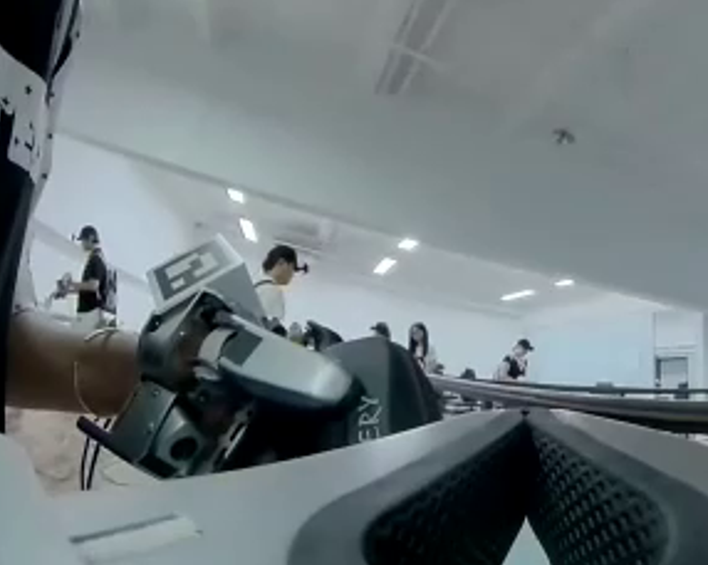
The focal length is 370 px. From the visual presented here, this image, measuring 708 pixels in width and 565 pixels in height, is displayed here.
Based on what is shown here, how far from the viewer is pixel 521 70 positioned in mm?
2742

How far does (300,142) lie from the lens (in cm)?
349.6

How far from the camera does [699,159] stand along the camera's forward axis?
2.737 metres

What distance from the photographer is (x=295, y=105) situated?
3487 millimetres

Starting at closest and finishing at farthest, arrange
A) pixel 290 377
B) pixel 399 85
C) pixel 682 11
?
1. pixel 290 377
2. pixel 682 11
3. pixel 399 85

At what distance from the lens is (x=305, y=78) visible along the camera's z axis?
11.432ft

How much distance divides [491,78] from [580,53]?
34.67 inches

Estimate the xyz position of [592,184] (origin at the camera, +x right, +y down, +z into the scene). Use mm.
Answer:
(2670, -1113, 3587)

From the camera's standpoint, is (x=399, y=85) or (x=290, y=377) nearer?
(x=290, y=377)

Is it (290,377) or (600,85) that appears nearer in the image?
(290,377)

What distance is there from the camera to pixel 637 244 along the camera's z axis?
3632 mm

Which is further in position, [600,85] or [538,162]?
[538,162]

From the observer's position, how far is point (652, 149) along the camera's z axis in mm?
2951

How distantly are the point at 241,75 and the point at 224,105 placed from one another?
328mm

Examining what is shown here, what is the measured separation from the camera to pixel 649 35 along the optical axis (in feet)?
6.030

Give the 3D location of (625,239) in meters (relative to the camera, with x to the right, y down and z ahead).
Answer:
(3.159, -0.454, 3.631)

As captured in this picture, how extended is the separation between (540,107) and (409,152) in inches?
54.80

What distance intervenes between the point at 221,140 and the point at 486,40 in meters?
2.472

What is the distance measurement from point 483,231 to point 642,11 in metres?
2.514

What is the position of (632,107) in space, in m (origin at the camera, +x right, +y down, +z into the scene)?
(2.483, -1.654, 2.566)

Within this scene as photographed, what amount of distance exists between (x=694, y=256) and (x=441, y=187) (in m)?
3.738

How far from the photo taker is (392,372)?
216 mm

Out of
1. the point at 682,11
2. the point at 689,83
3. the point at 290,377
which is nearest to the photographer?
the point at 290,377
